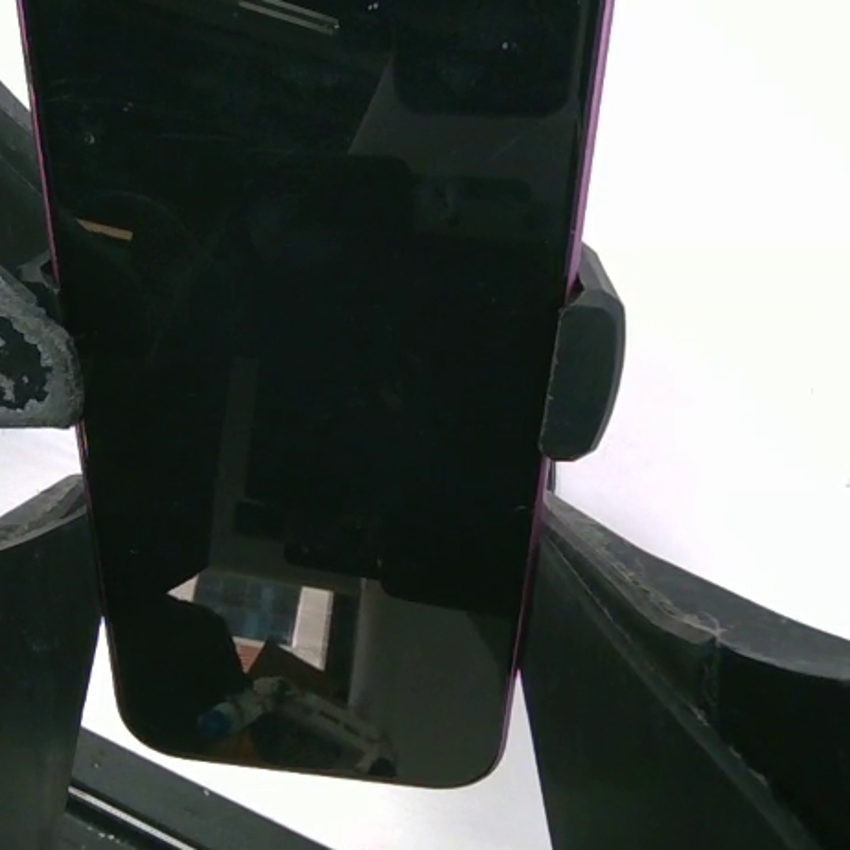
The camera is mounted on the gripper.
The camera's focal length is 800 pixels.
- fingertips → the phone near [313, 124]: 7.5 centimeters
